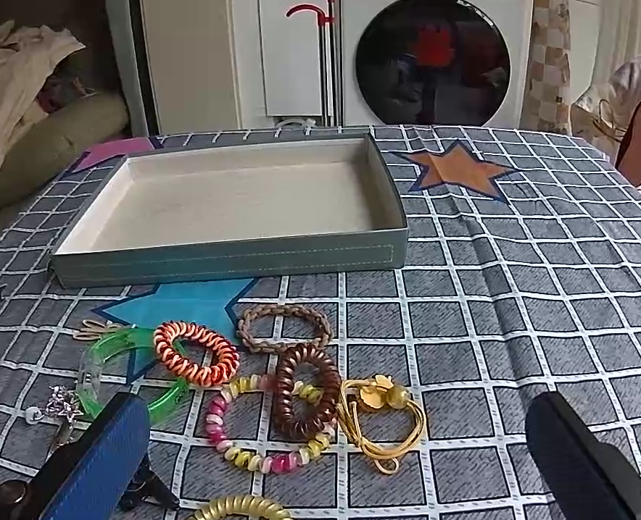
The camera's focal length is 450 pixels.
Q: Could you estimate how far point <269, 439> is from the camera, in centimeters? Round it. Format: JSON
A: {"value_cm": 23}
Q: Give me the range from the camera to point <191, 222>. (in centimeters) Round it. Format: JSON
A: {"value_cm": 41}
Q: Range to point <484, 11>, in centimeters? Round it. Format: JSON
A: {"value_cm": 115}
Q: Point <25, 271> is how far from the camera, in centimeters? Round it. Format: JSON
A: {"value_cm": 37}
Q: So is point <188, 23> further from the camera than 46 centimeters, would you say? Format: JSON
A: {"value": true}
Q: Range to point <563, 112>, in centimeters? Round it. Format: JSON
A: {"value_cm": 133}
